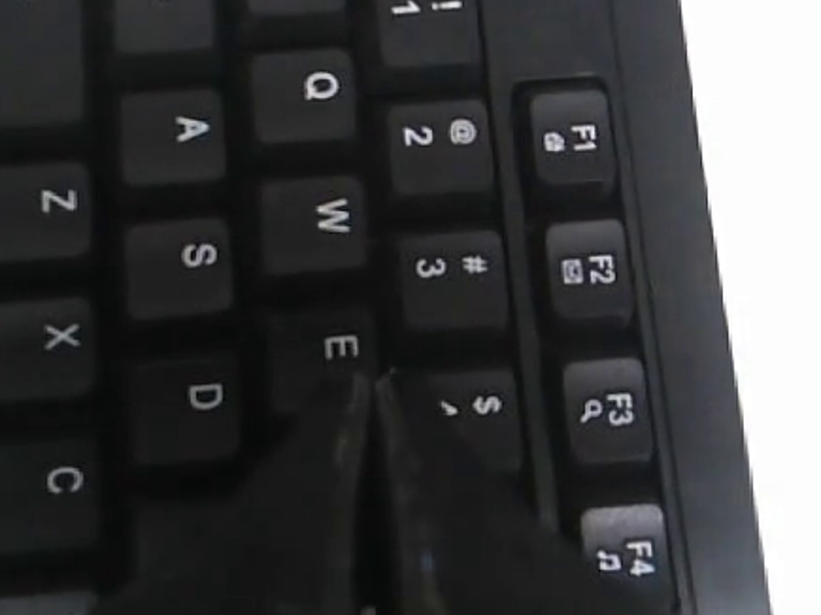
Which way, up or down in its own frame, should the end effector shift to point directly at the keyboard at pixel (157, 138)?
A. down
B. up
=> B
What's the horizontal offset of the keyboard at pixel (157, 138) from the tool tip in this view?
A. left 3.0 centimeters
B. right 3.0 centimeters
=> A
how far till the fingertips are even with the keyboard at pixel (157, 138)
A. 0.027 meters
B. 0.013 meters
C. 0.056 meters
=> A
